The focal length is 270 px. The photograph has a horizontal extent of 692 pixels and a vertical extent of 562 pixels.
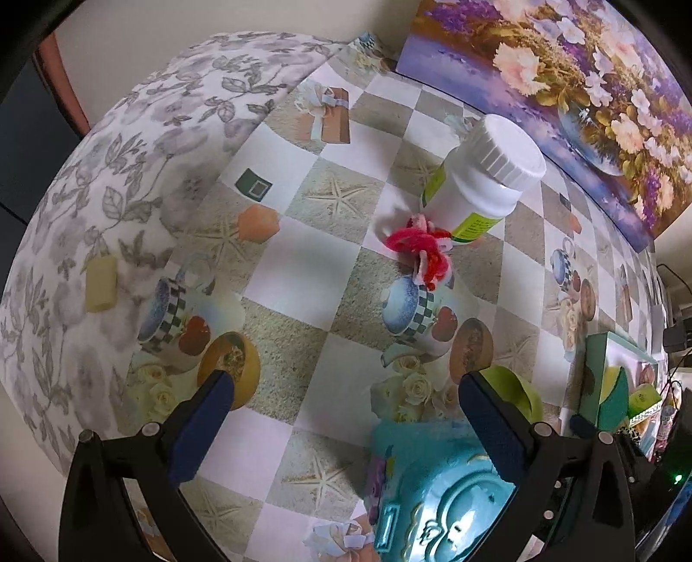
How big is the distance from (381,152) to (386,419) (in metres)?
0.22

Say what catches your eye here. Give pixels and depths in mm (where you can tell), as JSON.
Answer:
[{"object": "flower painting", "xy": [562, 87]}, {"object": "grey floral cloth", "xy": [130, 151]}, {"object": "yellow block", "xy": [102, 283]}, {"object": "white bottle", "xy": [485, 182], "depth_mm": 130}]

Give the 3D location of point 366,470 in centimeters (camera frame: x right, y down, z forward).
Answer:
(1.5, 12.1, 15.6)

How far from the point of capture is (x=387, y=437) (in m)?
0.14

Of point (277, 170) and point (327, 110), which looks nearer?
point (277, 170)

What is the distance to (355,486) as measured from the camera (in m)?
0.15

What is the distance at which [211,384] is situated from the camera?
91 millimetres

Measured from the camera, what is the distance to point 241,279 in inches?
6.69

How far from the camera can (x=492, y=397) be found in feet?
0.27

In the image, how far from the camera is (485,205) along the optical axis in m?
0.14

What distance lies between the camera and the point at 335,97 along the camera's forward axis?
0.23 m

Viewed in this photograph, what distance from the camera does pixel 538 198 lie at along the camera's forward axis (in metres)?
0.24

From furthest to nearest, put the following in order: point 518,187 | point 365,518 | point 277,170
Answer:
1. point 277,170
2. point 365,518
3. point 518,187

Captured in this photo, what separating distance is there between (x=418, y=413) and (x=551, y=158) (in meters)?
0.41

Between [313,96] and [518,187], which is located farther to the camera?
[313,96]

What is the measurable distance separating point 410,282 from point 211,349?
147mm

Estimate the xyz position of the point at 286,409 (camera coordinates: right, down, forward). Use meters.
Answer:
(-0.038, 0.073, 0.159)

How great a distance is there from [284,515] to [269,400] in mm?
91
